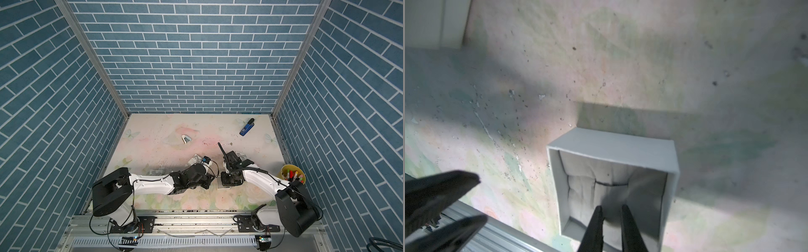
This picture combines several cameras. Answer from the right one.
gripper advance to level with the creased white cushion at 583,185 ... 0.011 m
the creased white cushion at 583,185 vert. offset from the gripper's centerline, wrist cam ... Up by 0.011 m
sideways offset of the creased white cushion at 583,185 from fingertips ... Left by 0.018 m
